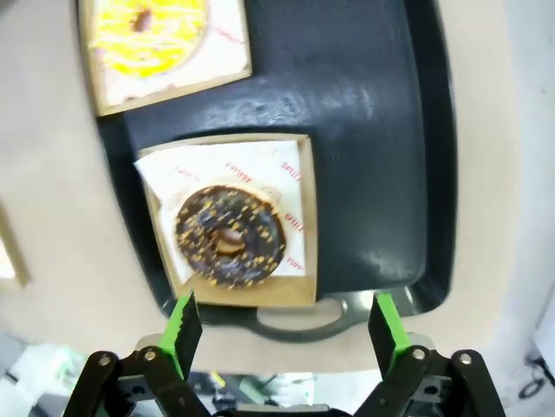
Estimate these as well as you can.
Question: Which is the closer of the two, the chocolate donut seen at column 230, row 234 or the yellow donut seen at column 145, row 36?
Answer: The yellow donut.

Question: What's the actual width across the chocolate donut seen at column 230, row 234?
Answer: 88 millimetres.

